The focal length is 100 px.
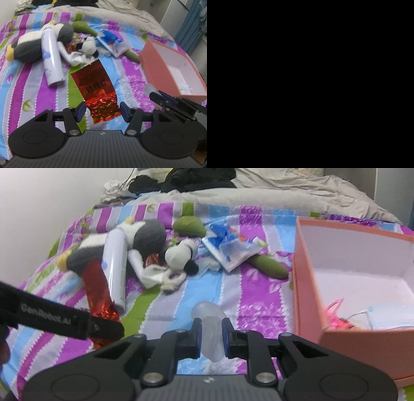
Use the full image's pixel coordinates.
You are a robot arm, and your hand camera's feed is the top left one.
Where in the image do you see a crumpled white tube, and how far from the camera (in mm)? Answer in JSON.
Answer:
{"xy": [72, 57], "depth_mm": 337}

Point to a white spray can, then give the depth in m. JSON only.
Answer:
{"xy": [51, 58], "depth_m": 0.263}

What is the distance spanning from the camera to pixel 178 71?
49.4 centimetres

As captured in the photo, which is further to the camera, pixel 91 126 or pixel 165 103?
pixel 91 126

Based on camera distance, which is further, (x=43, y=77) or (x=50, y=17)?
(x=50, y=17)

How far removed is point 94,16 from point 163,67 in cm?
53.8

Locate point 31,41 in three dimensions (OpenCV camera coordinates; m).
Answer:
(-0.253, -0.142, 0.252)

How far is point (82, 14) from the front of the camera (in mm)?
519

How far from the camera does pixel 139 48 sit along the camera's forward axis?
520 mm

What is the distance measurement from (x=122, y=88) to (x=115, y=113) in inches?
7.34

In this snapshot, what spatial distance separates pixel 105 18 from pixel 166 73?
0.537m

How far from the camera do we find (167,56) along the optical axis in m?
0.459

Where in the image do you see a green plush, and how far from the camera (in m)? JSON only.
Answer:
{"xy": [82, 26], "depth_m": 0.483}

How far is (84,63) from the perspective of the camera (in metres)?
0.350

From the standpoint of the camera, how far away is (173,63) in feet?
1.610

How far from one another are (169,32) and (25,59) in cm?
259.1

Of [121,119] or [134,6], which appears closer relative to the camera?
[121,119]

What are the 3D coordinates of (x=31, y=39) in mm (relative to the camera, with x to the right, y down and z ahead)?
(-257, -151, 254)

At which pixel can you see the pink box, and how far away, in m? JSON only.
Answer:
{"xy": [155, 67], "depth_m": 0.335}

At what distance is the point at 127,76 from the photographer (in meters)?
0.371

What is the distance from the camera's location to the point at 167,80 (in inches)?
10.41

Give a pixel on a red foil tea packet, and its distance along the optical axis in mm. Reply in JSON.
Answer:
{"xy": [96, 88], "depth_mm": 150}
